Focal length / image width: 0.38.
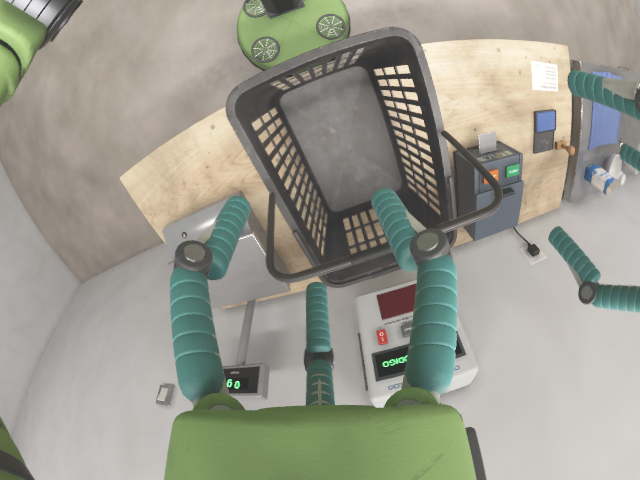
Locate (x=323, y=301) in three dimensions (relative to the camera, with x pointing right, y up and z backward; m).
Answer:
(0.002, -0.038, -0.147)

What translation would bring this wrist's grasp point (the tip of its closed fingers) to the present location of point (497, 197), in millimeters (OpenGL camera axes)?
(197, 49, -87)

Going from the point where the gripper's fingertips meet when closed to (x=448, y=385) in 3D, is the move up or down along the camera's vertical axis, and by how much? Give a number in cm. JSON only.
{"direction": "down", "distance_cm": 3.5}

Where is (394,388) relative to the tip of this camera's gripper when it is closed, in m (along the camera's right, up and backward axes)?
(0.155, -0.299, -0.290)

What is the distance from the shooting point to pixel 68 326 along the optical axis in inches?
56.20

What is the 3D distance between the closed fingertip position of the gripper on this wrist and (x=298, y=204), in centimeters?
54.3

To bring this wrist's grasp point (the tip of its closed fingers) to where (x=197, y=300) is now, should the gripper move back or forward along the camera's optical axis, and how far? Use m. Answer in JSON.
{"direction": "back", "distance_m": 0.063}

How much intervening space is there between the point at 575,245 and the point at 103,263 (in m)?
3.187

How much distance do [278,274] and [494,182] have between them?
0.895ft

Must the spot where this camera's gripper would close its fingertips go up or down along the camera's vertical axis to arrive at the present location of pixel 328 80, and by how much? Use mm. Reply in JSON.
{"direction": "up", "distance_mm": 355}

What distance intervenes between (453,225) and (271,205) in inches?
9.76

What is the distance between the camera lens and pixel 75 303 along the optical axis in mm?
1777

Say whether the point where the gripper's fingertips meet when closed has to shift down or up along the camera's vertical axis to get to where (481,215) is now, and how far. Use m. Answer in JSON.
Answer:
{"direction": "up", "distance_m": 0.028}

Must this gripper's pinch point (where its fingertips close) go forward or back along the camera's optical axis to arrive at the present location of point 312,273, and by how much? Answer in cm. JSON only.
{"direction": "forward", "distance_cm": 12.4}

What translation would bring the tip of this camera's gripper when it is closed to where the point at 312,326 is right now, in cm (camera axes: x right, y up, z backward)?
(-0.1, -4.6, -0.2)

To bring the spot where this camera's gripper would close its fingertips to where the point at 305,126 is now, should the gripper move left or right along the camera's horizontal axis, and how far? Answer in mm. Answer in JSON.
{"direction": "left", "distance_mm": 30}

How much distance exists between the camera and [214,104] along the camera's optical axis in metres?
1.223

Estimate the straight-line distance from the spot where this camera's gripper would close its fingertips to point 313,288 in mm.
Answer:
37

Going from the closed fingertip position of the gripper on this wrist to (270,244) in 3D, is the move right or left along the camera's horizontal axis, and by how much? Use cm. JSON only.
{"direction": "left", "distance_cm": 5.9}

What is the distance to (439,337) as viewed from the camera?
5.5 cm
